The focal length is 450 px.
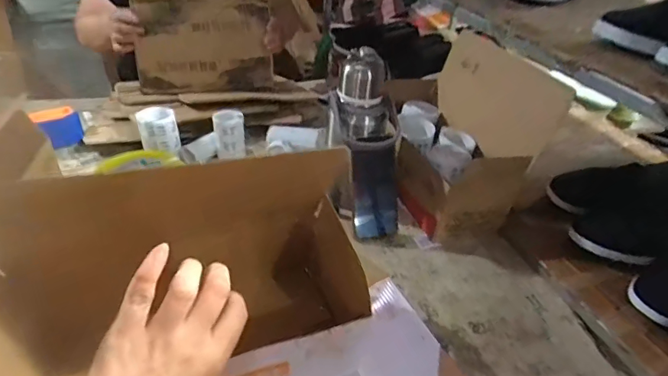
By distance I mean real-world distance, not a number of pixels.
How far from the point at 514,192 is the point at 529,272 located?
0.135 meters

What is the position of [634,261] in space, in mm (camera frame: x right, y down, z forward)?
(479, 116, 725)

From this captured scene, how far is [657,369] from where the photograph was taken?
571mm

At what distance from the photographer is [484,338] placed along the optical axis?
2.021 ft

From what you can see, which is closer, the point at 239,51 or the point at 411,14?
the point at 239,51

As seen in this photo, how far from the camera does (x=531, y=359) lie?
0.598 m

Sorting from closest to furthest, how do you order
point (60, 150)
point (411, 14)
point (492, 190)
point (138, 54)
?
point (492, 190) < point (60, 150) < point (138, 54) < point (411, 14)

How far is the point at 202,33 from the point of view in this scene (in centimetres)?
105.4

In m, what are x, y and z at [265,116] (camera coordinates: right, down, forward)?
(-0.162, -0.168, 1.070)

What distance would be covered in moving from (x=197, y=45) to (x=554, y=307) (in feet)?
2.979

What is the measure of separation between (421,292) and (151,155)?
1.548ft

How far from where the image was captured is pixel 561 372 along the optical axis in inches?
22.84

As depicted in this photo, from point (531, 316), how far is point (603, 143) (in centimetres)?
70.8

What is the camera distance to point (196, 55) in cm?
106.7

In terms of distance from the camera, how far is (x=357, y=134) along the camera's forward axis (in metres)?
0.734

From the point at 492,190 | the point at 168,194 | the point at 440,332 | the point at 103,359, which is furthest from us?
the point at 492,190

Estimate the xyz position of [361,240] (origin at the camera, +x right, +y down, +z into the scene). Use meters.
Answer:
(0.043, 0.082, 0.715)

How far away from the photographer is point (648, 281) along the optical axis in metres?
0.790

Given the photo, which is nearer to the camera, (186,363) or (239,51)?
(186,363)

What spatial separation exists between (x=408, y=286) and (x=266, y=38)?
696 mm

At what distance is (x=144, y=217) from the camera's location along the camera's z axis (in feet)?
1.497

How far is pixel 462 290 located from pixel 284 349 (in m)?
0.366

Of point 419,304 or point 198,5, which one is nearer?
point 419,304
